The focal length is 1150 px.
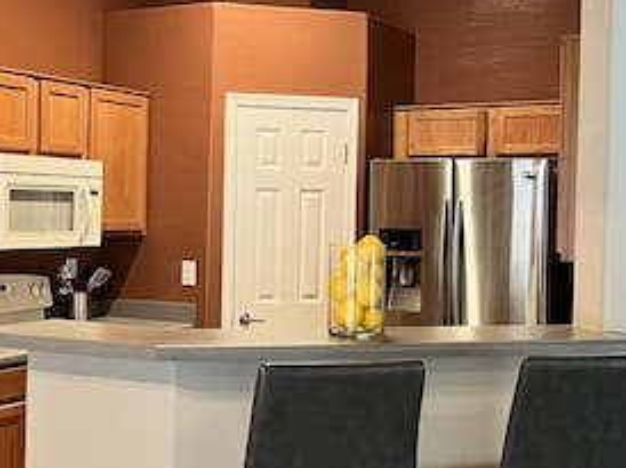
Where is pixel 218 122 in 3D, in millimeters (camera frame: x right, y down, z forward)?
(-474, -557, 5718)

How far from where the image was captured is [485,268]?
5.55 m

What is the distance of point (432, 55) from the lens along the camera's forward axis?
6384mm

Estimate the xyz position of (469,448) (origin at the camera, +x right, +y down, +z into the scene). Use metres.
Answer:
(0.43, 0.59, 3.19)

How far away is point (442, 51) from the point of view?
20.9 ft

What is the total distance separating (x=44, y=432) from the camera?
9.89 ft

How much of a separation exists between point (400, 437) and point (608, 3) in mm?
1455

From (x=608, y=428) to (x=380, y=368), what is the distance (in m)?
0.64

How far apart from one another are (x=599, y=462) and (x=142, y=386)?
1119mm

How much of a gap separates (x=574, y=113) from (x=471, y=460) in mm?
1851

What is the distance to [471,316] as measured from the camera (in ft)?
18.3

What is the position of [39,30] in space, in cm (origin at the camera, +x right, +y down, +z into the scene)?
(-131, -98, 546)

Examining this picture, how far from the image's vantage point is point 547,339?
3.11 meters

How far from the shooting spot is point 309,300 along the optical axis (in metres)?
5.95

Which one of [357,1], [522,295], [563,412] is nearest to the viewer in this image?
[563,412]

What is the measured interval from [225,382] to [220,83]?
3059mm

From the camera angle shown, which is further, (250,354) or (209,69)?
(209,69)

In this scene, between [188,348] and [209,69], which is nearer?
[188,348]

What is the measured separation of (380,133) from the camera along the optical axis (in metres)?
6.05

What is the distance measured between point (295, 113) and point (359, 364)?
3.35m

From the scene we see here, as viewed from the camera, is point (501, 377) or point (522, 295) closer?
point (501, 377)

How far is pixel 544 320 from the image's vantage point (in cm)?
553

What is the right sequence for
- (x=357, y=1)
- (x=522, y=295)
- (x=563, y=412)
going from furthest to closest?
(x=357, y=1), (x=522, y=295), (x=563, y=412)
